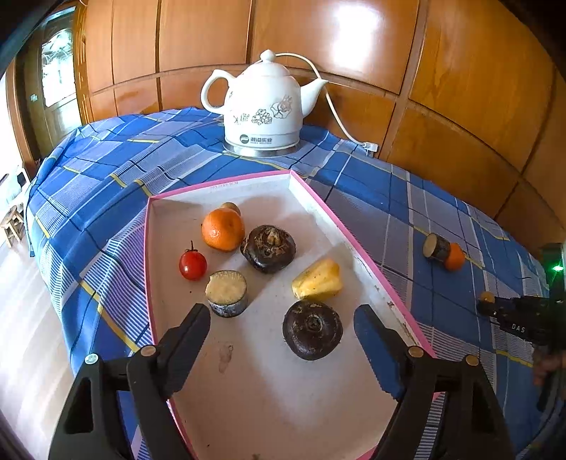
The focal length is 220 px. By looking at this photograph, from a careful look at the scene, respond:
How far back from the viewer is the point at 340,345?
0.159m

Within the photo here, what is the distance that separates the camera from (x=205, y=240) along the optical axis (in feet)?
0.630

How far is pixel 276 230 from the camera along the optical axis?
7.78 inches

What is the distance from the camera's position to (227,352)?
5.81 inches

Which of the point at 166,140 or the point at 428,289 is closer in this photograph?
the point at 428,289

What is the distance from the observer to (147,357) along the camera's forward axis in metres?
0.063

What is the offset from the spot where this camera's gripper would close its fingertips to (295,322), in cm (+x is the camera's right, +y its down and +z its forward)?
(1.0, 1.8, 1.6)

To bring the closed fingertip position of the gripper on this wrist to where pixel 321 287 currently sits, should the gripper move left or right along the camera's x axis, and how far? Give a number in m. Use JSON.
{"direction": "right", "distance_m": 0.032}

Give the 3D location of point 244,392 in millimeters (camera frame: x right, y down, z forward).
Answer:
(-26, 104, 129)

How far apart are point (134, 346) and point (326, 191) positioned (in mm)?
300

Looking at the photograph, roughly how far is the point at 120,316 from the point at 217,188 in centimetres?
18.0

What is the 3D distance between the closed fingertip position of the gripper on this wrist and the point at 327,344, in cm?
4.7

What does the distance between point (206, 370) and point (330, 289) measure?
116 millimetres

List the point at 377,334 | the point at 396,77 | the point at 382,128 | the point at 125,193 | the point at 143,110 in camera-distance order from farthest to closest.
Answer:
the point at 143,110, the point at 382,128, the point at 396,77, the point at 125,193, the point at 377,334

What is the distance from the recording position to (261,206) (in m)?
0.261

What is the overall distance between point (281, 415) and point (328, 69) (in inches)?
22.62

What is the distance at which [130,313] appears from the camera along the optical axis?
154mm

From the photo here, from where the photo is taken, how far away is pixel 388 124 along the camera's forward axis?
39.1 cm

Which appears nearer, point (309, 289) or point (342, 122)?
point (309, 289)

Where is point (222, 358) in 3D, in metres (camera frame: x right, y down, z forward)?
(-0.044, 0.084, 0.144)

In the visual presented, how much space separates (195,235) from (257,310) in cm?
10.7

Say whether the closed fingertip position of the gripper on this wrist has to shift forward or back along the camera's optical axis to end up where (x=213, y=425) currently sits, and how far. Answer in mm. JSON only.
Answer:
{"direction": "back", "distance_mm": 22}

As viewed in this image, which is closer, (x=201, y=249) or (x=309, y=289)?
(x=309, y=289)

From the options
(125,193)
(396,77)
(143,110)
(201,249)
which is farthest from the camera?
(143,110)

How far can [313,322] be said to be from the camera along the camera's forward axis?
14.6cm

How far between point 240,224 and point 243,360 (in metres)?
0.120

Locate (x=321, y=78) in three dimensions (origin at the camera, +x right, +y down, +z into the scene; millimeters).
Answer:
(92, -384, 378)
